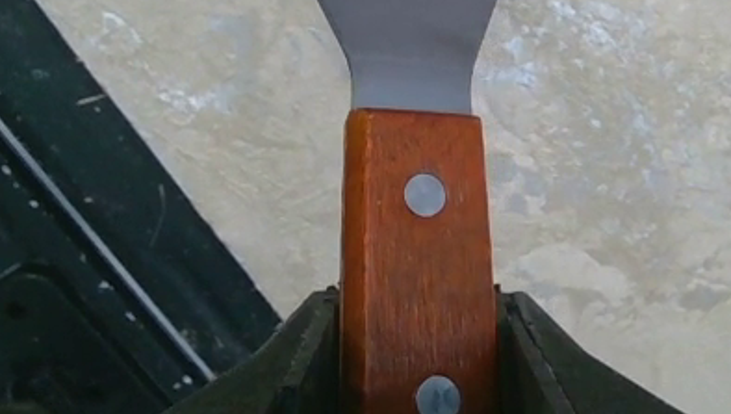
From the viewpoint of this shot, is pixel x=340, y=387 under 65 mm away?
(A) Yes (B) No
B
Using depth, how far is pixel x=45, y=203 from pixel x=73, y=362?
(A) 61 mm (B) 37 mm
A
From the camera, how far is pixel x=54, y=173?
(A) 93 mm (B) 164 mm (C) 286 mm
C
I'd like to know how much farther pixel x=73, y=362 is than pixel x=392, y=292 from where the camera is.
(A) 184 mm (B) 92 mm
A
